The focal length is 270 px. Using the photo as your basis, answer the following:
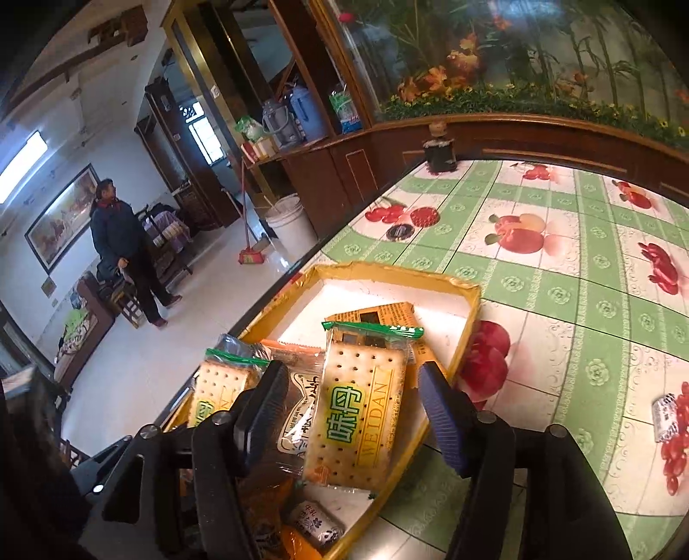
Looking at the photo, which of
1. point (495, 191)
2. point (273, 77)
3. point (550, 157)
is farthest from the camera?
point (273, 77)

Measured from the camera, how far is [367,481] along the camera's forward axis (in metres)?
0.12

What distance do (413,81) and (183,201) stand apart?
390.1 cm

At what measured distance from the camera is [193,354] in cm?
157.8

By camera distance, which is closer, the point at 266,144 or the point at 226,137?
the point at 266,144

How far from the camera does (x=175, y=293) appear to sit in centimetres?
245.8

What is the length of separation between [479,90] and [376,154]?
25.33 inches

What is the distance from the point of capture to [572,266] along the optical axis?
19.7cm

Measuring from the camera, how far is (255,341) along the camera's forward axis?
0.25 metres

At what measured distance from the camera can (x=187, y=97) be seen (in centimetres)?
307.7

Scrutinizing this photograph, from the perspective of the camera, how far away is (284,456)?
0.476 ft

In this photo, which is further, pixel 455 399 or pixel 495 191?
pixel 495 191

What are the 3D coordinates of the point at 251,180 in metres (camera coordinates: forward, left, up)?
(1.928, 0.828, 0.955)

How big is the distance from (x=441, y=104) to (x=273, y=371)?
1242mm

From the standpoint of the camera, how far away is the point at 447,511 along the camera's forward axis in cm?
11.4

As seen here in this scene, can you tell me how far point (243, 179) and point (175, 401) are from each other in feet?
6.77

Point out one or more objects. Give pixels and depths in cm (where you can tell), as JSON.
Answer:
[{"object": "dark jar", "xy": [439, 151], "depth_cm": 40.9}, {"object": "small wrapped candy", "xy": [665, 416]}, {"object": "person", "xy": [121, 246]}, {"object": "tray", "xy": [474, 297], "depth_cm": 17.3}]

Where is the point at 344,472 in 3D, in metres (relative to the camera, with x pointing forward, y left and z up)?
(0.122, 0.004, -0.096)
